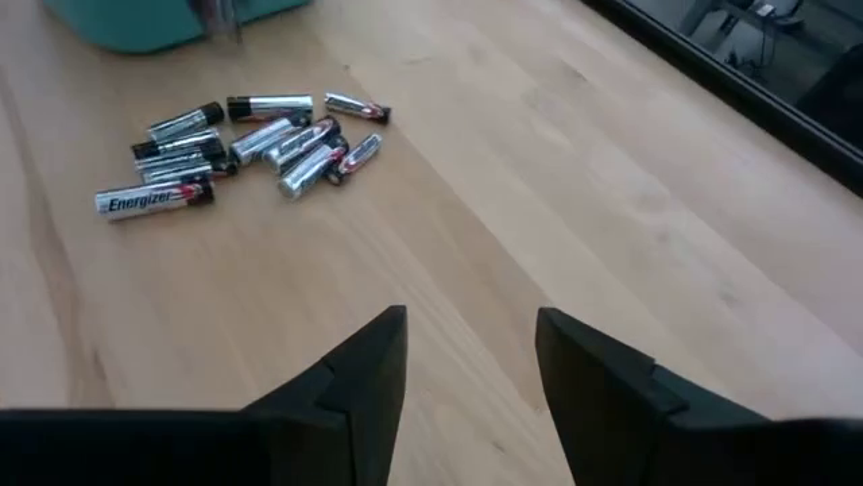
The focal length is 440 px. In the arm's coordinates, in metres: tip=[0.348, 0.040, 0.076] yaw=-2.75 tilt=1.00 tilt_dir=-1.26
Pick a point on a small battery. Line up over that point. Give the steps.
Small battery: at (250, 108)
Where the gripper would land: (431, 420)
Gap right in the image ≈ -0.112 m
Gap up in the image ≈ 0.169 m
Image right, in the arm's axes = (cos(yaw), sin(yaw)) = (cos(-2.75), sin(-2.75)) = (-0.924, -0.382)
Image up, in the arm's axes = (-sin(yaw), cos(yaw)) = (0.382, -0.924)
Move = gap right × image right + gap up × image up = -0.112 × (-0.924, -0.382) + 0.169 × (0.382, -0.924) = (0.168, -0.113) m
Target = tip + move = (0.348, 0.040) + (0.168, -0.113) = (0.516, -0.073) m
Length of the move = √(0.168² + (-0.113)²) = 0.202 m
Lined up before the move (within 0.02 m)? 0.202 ≥ 0.02, so no
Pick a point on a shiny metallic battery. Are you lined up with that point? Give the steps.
Shiny metallic battery: at (247, 149)
Where the gripper would land: (431, 420)
Gap right in the image ≈ -0.105 m
Gap up in the image ≈ 0.135 m
Image right, in the arm's axes = (cos(yaw), sin(yaw)) = (cos(-2.75), sin(-2.75)) = (-0.924, -0.382)
Image up, in the arm's axes = (-sin(yaw), cos(yaw)) = (0.382, -0.924)
Move = gap right × image right + gap up × image up = -0.105 × (-0.924, -0.382) + 0.135 × (0.382, -0.924) = (0.149, -0.085) m
Target = tip + move = (0.348, 0.040) + (0.149, -0.085) = (0.497, -0.045) m
Length of the move = √(0.149² + (-0.085)²) = 0.172 m
Lined up (within 0.02 m)? 0.172 ≥ 0.02, so no
